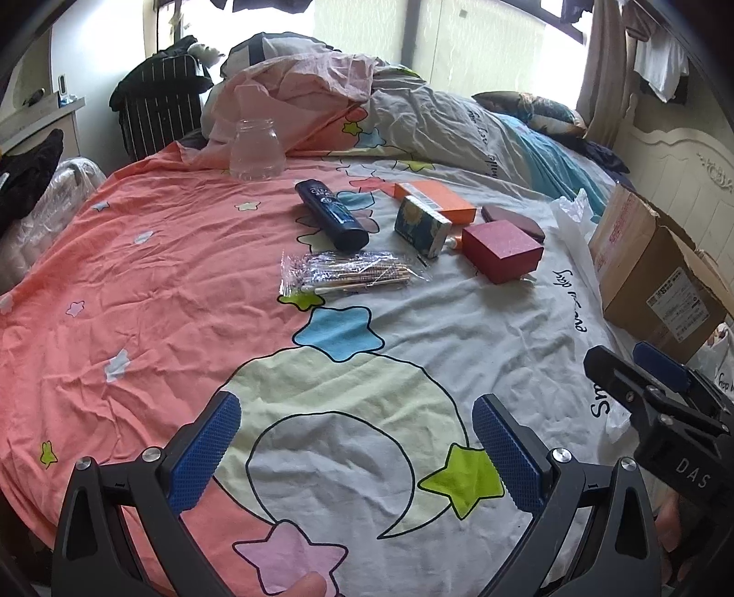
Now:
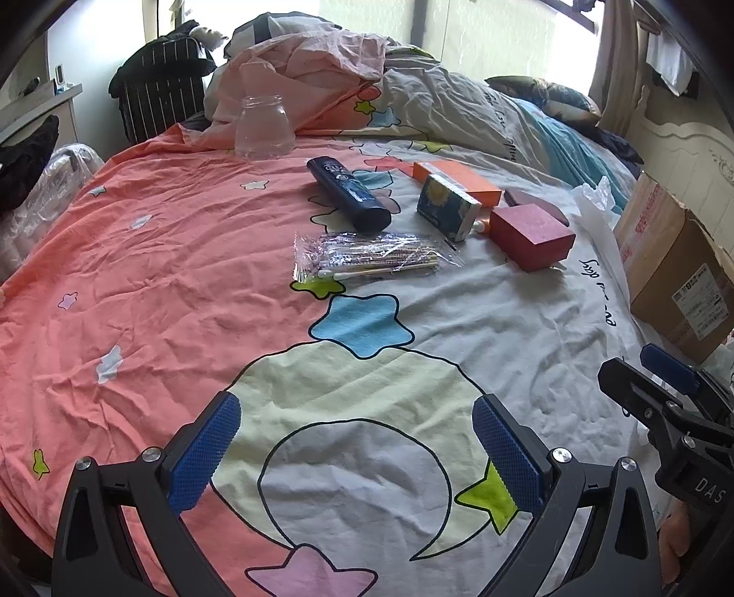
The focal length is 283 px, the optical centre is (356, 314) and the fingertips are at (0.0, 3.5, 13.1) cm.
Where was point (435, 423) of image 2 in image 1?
[400, 417]
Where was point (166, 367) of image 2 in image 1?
[168, 368]
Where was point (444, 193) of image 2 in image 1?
[418, 214]
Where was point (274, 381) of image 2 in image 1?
[262, 380]
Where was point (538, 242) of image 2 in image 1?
[504, 257]
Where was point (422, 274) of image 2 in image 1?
[394, 288]
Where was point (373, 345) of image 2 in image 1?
[347, 350]
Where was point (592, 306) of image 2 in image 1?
[561, 314]
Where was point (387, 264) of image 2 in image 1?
[362, 280]
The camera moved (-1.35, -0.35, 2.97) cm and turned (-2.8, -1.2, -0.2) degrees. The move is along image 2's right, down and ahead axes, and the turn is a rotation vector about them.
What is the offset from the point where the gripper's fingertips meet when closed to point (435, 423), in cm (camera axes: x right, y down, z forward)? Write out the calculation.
Match in image 1: (400, 417)
Lens distortion: too large to triangulate
Depth by eye ≈ 15.4 cm
Right of the camera ≈ 4.7 cm
Down from the camera ≈ 6.4 cm
Offset = (right, down, depth) − fingertips = (4.7, 6.4, 15.4) − (0.0, 3.5, 13.1) = (4.7, 2.9, 2.3) cm
Between the fingers? no
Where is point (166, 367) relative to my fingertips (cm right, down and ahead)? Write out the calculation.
Match in image 1: (168, 368)
Lens distortion: noticeable, but triangulation still works here
With the camera's turn undone = (168, 368) rotated by (2.8, 1.2, 0.2) degrees = (178, 353)
Shift in y = 353 − 367 = -14 px
Pixels from centre = 353 − 314 = 39 px
Depth = (focal length × move down − pixels from centre × move ahead) ÷ shift = (283 × (-0.35) − 39 × 2.97) ÷ (-14) = (-99.05 − 115.83) ÷ (-14) = -214.88 ÷ (-14) = 15.3 cm
Right of the camera ≈ -12.5 cm
Down from the camera ≈ 3.5 cm
Offset = (right, down, depth) − fingertips = (-12.5, 3.5, 15.3) − (0.0, 3.5, 13.1) = (-12.5, 0.0, 2.2) cm
Between the fingers? no
